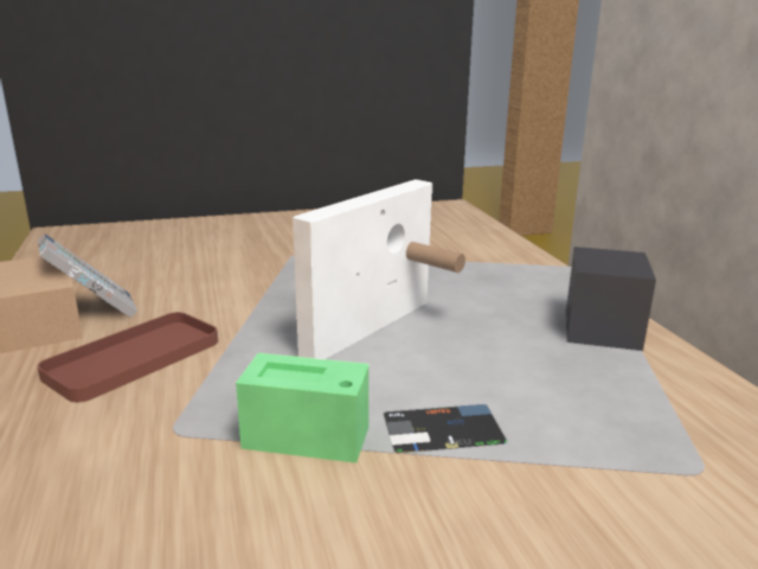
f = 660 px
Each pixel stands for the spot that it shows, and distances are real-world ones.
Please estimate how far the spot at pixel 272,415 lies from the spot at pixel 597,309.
About 13.0 in.

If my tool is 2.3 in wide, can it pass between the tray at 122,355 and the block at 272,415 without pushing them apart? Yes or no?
Yes.

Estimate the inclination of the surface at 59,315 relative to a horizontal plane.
About 90°.

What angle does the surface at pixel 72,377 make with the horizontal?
About 0°.

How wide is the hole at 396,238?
About 1.2 in.

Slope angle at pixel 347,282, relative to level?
About 90°.

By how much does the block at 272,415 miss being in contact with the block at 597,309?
About 9.5 in.

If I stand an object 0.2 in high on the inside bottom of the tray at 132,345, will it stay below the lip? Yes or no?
Yes.

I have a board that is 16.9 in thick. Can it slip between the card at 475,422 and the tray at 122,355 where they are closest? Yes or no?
No.

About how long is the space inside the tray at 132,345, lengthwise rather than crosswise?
About 5.7 in.

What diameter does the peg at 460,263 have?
About 0.8 in.

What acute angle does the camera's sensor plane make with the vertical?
About 22°.

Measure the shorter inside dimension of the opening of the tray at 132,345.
About 2.7 in.

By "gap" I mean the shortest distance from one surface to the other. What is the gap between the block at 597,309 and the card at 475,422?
About 5.8 in.

